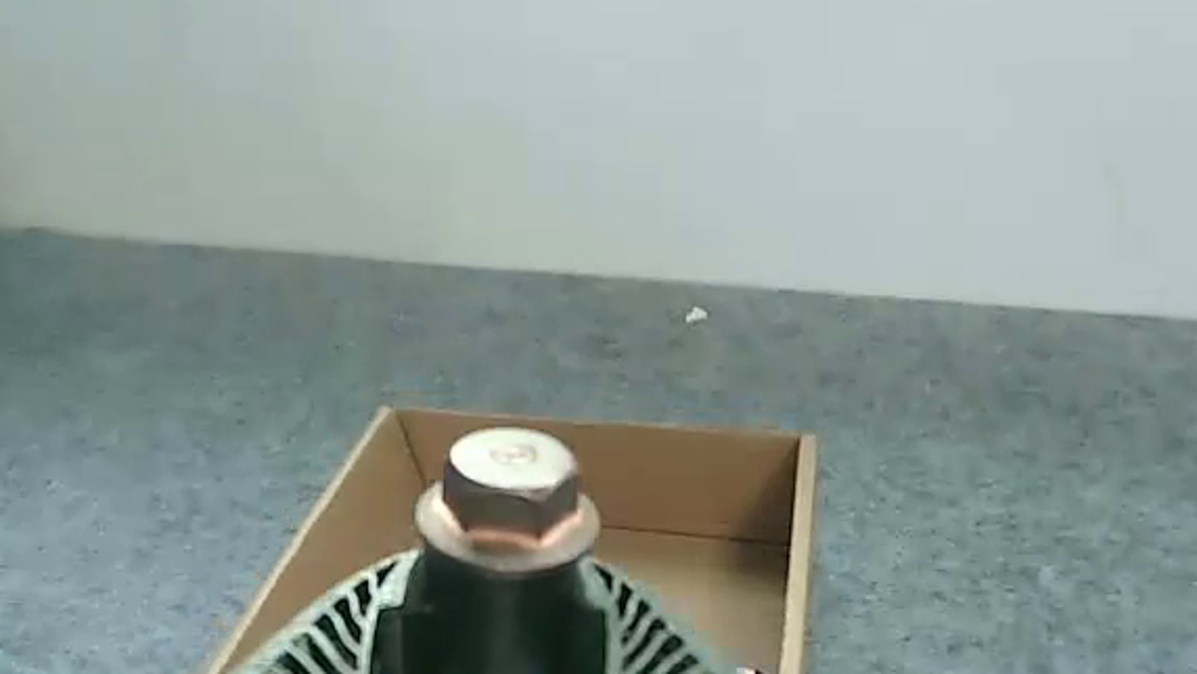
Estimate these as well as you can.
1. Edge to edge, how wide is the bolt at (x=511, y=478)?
15mm.
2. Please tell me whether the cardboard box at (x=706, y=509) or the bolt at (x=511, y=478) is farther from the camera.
The cardboard box.
